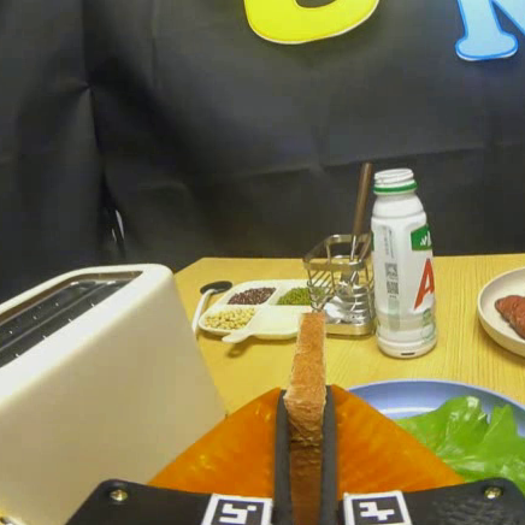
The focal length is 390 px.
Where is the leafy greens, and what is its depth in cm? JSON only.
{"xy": [484, 444], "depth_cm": 21.0}
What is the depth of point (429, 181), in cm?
68.1
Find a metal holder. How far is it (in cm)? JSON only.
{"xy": [340, 282], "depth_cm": 44.6}
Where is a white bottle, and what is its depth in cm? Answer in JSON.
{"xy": [402, 264], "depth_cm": 35.3}
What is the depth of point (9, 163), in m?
0.683
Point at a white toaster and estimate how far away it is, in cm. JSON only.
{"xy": [63, 384], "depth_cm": 13.8}
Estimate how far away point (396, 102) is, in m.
0.659
